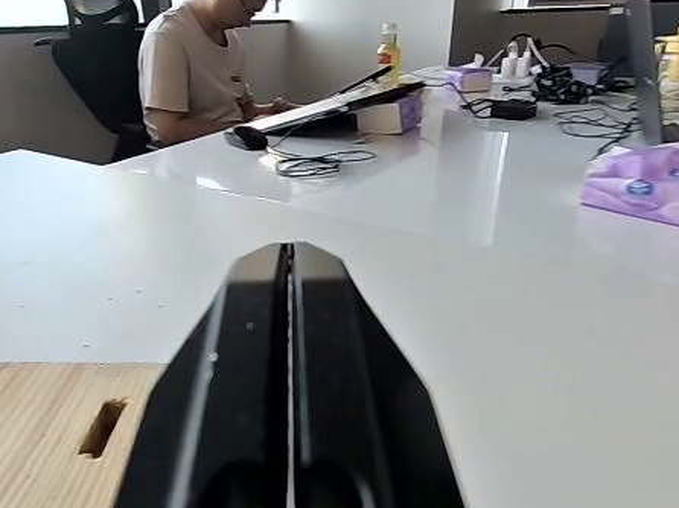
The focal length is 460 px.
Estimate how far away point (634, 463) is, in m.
0.227
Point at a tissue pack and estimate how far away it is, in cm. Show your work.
Pixel: (670, 184)
Edges: (652, 146), (652, 219)
Size in pixels = 219 - 146 = 73 px
Actual size: about 7.6 cm
Distance from the camera = focal length * actual size / size in pixels = 460 * 7.6 / 73 = 47.9 cm
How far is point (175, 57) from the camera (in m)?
1.260
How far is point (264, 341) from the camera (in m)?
0.066
